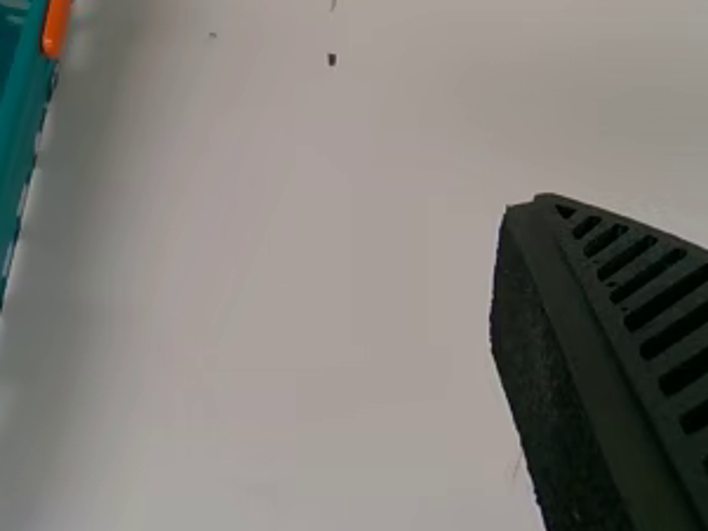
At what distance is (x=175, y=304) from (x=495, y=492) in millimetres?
147

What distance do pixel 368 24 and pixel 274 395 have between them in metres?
0.175

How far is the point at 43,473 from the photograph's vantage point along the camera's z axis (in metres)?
0.362

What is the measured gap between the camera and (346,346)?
1.261ft

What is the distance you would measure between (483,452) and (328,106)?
0.526 ft

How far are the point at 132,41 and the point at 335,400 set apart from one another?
185mm

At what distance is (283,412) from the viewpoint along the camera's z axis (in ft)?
1.234

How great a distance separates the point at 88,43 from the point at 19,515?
0.203 metres

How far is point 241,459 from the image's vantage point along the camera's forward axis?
14.59 inches

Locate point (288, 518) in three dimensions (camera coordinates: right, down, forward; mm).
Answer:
(-26, 96, 367)

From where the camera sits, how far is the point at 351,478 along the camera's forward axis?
373 mm

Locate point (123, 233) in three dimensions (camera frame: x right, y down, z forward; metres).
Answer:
(-0.098, -0.014, 0.387)

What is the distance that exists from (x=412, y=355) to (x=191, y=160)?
0.413ft

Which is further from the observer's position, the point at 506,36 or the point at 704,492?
the point at 506,36

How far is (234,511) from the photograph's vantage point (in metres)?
0.366

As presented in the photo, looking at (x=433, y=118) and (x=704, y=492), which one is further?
(x=433, y=118)

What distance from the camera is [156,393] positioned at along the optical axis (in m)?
0.373

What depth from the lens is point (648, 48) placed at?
0.430 m

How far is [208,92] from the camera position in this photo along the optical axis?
0.406 m

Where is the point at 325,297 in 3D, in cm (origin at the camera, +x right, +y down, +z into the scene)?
(-1.2, 1.2, 38.9)

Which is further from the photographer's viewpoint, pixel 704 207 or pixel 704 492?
pixel 704 207
